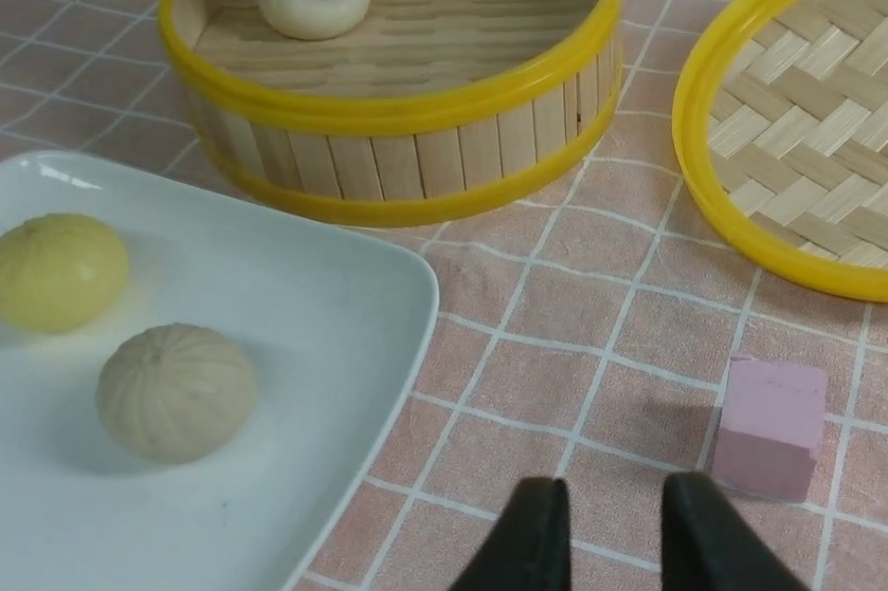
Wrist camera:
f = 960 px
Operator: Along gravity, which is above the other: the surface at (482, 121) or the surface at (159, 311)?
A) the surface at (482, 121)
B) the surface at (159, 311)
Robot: A
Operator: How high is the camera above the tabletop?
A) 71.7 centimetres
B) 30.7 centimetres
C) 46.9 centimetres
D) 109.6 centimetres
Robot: B
